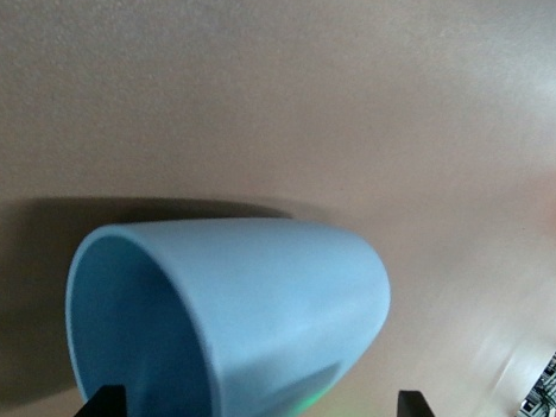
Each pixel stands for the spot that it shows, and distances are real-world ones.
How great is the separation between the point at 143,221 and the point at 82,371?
0.053m

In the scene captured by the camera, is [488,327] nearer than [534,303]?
Yes

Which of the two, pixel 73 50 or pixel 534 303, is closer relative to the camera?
pixel 73 50

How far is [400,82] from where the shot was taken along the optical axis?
220 millimetres

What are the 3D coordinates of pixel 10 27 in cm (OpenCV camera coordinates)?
(-6.2, -4.2, 11.2)

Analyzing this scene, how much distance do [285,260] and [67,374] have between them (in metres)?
0.094

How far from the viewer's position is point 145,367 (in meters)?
0.165

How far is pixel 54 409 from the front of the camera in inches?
6.64

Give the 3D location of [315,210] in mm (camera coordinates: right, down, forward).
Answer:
(18, 1, 221)

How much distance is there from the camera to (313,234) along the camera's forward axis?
168 mm

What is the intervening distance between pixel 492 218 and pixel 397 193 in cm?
17.3

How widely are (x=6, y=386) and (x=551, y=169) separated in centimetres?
47.3

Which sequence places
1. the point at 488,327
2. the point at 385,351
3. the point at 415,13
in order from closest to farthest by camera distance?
the point at 415,13, the point at 385,351, the point at 488,327

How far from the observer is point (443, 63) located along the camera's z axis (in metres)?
0.236

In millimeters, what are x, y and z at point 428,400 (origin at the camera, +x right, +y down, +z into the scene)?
(183, 234, 538)

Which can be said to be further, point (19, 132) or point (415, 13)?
point (415, 13)

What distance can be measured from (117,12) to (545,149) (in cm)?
39.2

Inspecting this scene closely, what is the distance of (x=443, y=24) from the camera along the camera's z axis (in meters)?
0.222

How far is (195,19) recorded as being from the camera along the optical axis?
0.461ft

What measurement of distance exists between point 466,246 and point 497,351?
39.4cm

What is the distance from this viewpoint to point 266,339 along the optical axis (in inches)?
4.89

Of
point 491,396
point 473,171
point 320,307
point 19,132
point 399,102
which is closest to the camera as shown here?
point 19,132

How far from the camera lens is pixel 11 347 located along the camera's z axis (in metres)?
0.147
